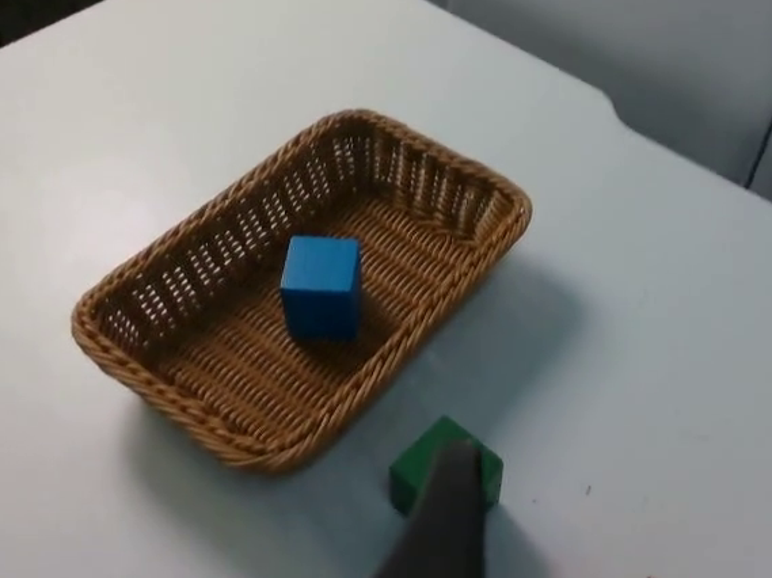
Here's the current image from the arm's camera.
If a gripper carried one of them right in front of its camera, which would leave more of the scene visible, the whole blue cube at (322, 282) or the basket at (182, 323)?
The whole blue cube.
Suppose the basket at (182, 323) gets the label 'larger item' and the whole blue cube at (322, 282) gets 'smaller item'. Is that labeling mistaken?
No.
